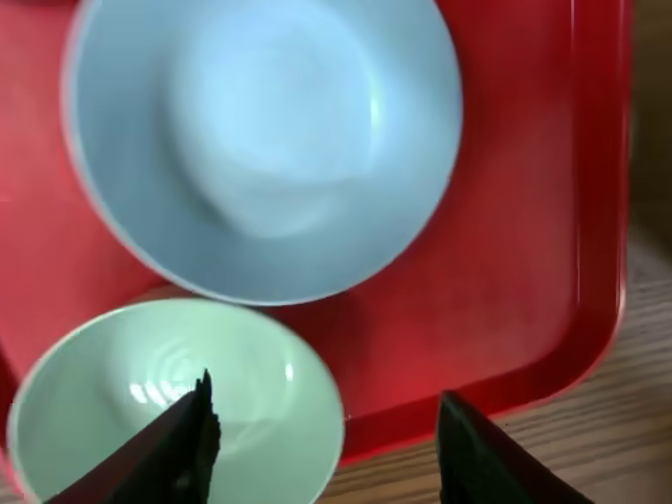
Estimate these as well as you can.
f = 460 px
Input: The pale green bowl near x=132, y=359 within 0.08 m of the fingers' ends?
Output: no
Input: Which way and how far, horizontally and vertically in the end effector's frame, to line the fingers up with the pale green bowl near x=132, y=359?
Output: left by 0.086 m, down by 0.059 m
